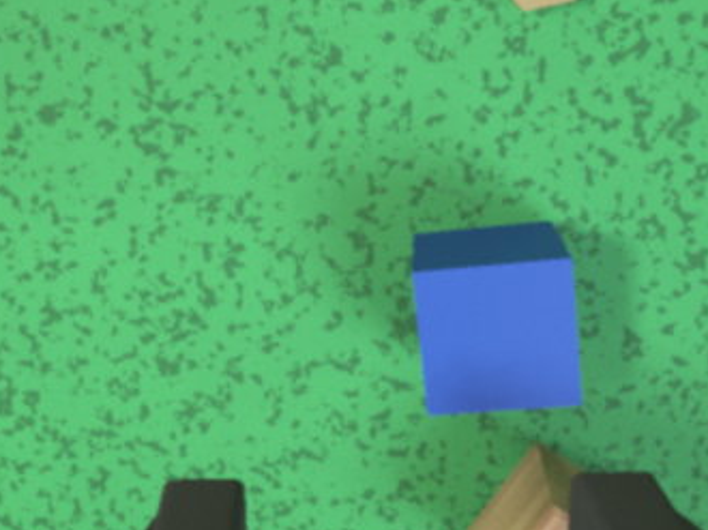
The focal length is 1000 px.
> I want to know how far the cube seen at (x=496, y=318) is from the camera. Roughly is fine.
Around 0.15 metres
> Give the depth of the surface at (x=668, y=80) relative to the camera. Roughly is fine.
Around 0.16 metres
> Give the depth of the surface at (x=640, y=74) relative to the camera. Roughly is fine.
Around 0.16 metres
> Is the surface at (x=129, y=35) at less than 0.4 metres from the camera? (yes/no)
Yes
> How far from the surface at (x=299, y=91) is the cube seen at (x=496, y=318)? Roughly is fine.
Around 0.05 metres
> Kindly provide the distance between the surface at (x=31, y=415) and the surface at (x=640, y=74). Roughly is fine.
Around 0.12 metres
